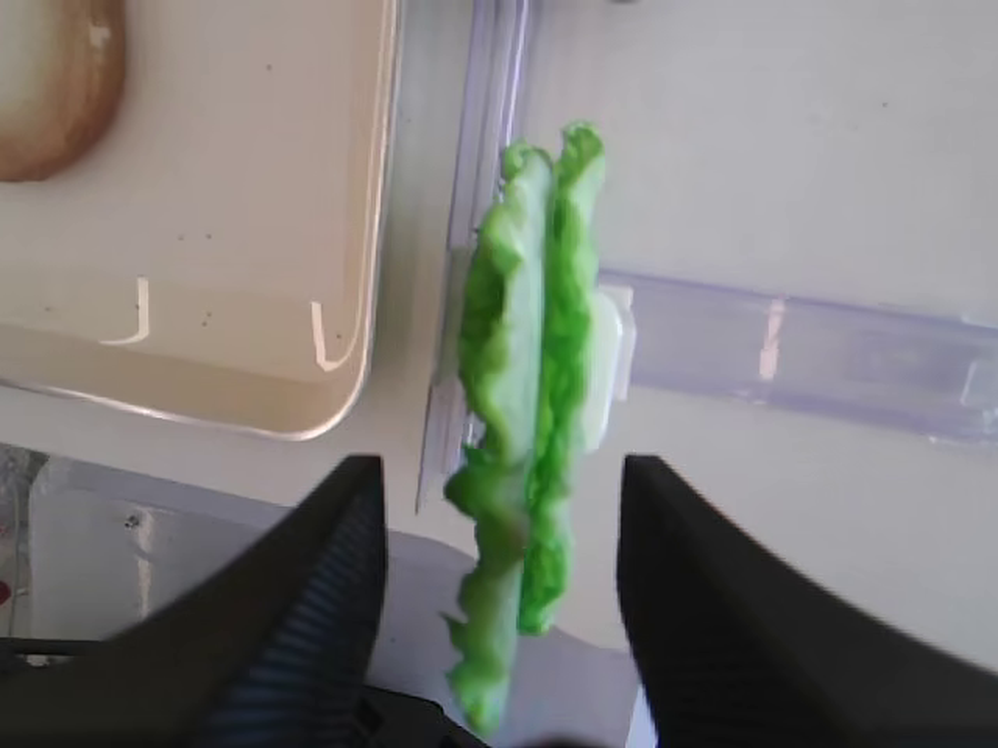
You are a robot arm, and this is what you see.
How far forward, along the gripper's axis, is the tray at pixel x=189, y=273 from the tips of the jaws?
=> About 140 millimetres.
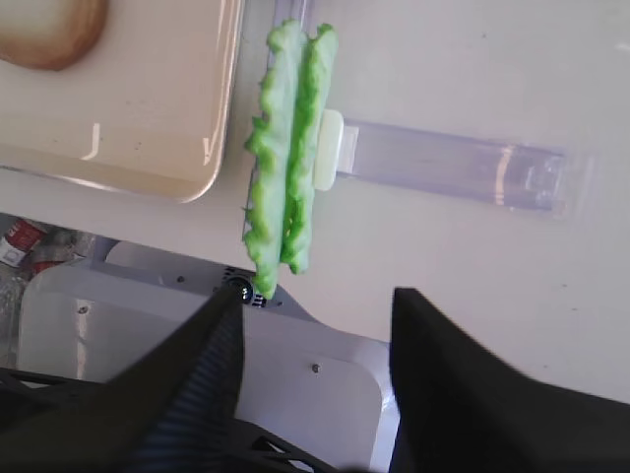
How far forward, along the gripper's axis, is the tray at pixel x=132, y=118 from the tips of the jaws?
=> About 203 millimetres.
